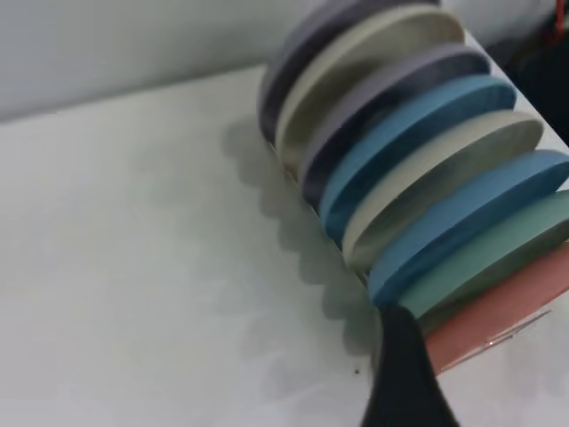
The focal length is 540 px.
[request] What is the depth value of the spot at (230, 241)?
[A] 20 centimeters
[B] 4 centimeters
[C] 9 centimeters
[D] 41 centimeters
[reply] [D]
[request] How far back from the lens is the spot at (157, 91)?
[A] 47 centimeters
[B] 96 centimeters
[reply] [A]
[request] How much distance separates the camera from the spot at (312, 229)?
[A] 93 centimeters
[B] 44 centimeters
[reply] [B]
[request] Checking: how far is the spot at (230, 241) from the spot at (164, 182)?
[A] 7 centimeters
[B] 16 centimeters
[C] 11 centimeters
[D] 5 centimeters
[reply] [A]
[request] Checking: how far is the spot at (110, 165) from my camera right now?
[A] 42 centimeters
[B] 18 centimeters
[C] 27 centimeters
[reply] [A]
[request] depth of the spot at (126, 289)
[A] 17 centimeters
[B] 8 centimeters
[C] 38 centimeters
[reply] [C]
